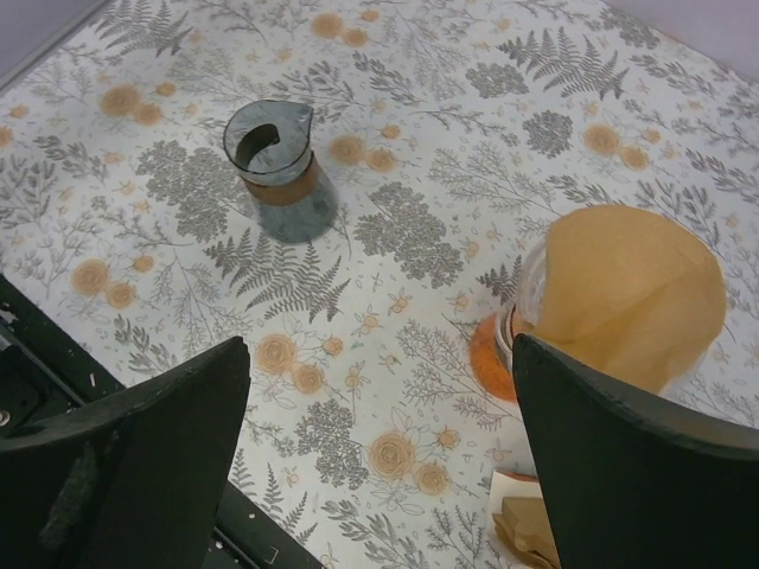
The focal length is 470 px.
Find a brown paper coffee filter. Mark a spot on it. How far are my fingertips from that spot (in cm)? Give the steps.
Where the fingertips would meet: pixel (378, 350), depth: about 14.9 cm
Brown paper coffee filter: pixel (633, 305), depth: about 28.3 cm
Ahead = object depth - fingertip depth = 28.3 - 14.9 = 13.4 cm
Right of the fingertips: about 15.5 cm
Down from the fingertips: about -1.0 cm
Total distance = sqrt(ahead^2 + right^2 + down^2) = sqrt(13.4^2 + 15.5^2 + (-1.0)^2) = 20.5 cm
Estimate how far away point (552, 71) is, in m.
0.550
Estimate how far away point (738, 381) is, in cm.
44.2
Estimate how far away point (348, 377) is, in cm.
44.8
